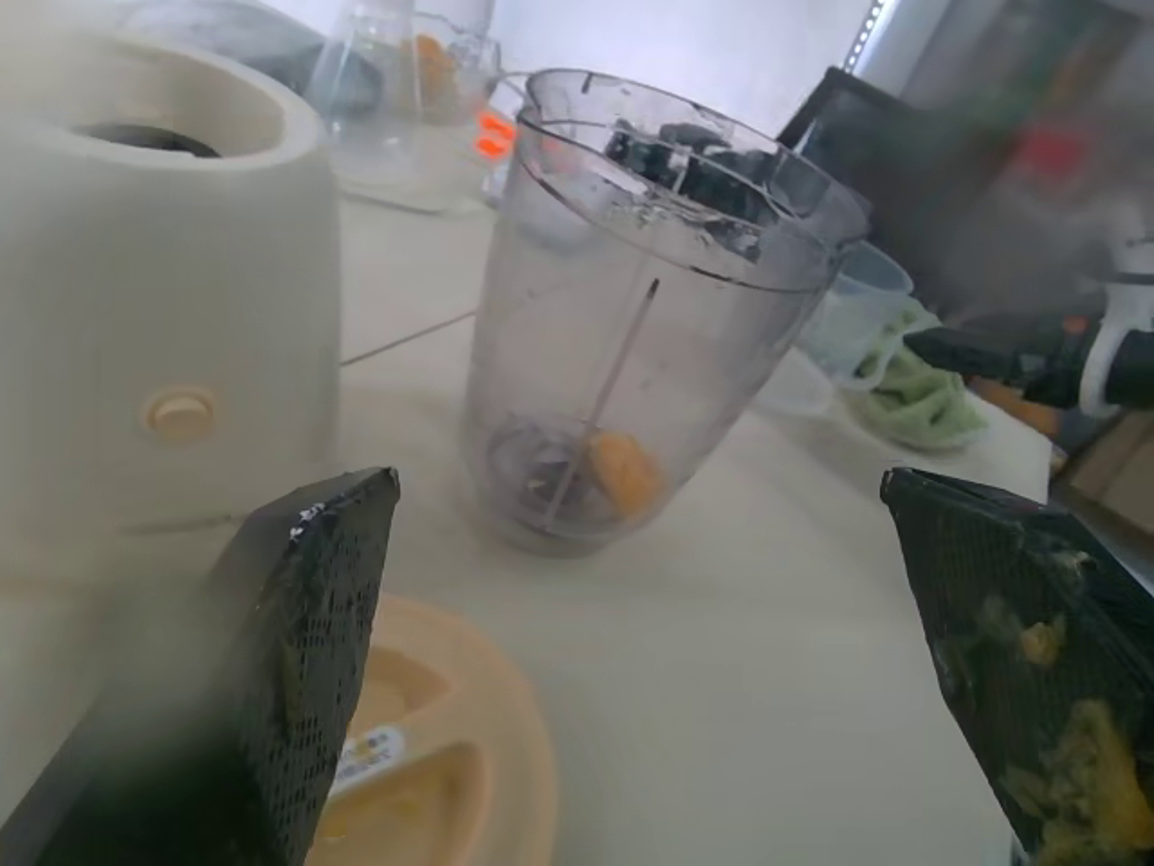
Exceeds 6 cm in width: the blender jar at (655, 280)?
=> Yes.
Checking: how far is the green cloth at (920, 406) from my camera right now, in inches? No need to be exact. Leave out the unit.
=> 20
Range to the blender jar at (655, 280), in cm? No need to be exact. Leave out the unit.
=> 22
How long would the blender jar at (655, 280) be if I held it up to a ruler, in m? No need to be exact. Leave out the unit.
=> 0.19
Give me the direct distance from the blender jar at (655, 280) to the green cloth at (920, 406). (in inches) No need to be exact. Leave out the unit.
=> 14
